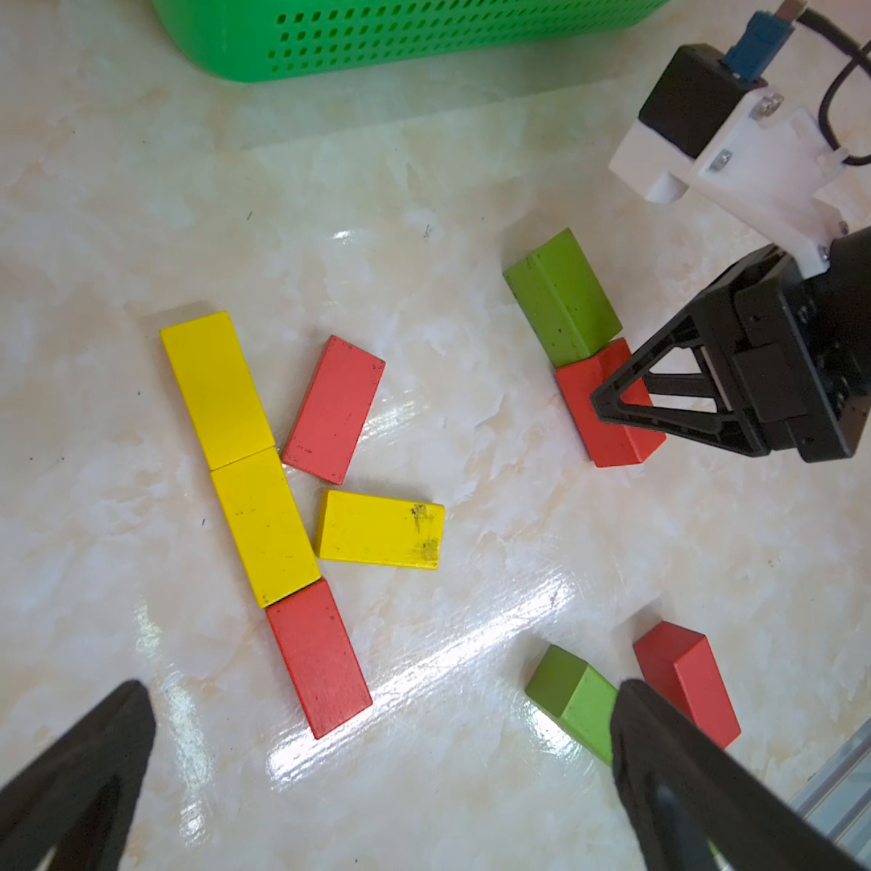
Distance and direction, both horizontal and vertical, from the gripper's aim to the yellow block @ (209, 367)? I need it in inches.
=> 3.0 inches to the left / 0.6 inches up
Distance and direction, both horizontal and vertical, from the gripper's aim to the green block @ (552, 282)? I need it in inches.
=> 3.4 inches to the right / 1.4 inches up
Could you tell me how far to the left or right the red block @ (340, 397) is from the fingers? I need it in inches.
=> 0.9 inches to the left
How far to go forward till I'm level with the yellow block @ (209, 367)? I need it in inches.
=> Approx. 5.4 inches
